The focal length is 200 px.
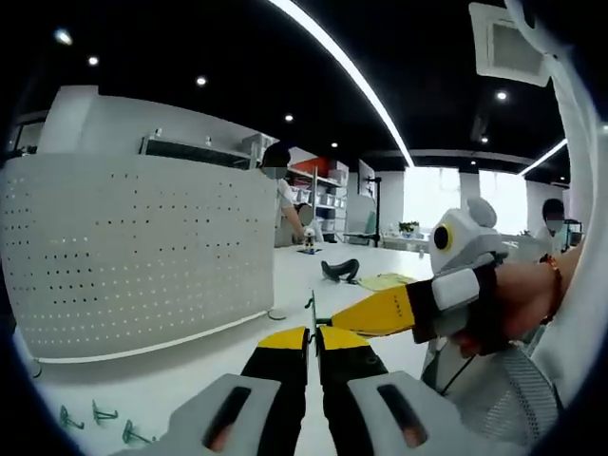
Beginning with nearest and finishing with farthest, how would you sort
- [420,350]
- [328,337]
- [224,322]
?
[328,337] → [420,350] → [224,322]

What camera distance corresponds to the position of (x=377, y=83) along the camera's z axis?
86.57 inches

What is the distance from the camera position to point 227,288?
422mm

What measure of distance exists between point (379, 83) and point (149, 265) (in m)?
3.218

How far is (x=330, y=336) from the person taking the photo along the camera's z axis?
0.300 ft

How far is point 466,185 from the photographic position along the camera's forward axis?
169.59 inches

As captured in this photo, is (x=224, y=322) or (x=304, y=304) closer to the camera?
(x=224, y=322)

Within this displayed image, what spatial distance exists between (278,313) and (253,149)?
257.6 centimetres

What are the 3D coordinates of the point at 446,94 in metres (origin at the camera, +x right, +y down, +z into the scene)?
(2.137, -2.140, 1.989)

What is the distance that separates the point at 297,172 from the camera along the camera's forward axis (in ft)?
11.447

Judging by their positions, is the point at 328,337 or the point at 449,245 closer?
the point at 328,337

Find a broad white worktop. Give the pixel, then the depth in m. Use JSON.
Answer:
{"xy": [189, 370], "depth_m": 0.245}

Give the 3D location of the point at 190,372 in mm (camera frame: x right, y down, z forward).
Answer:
(-207, 245, 241)

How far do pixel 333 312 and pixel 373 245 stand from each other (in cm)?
169.1

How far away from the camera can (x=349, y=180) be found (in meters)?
5.642

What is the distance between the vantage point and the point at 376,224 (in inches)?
81.78

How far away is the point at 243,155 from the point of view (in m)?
2.483

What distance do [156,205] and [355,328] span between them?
1.185 ft
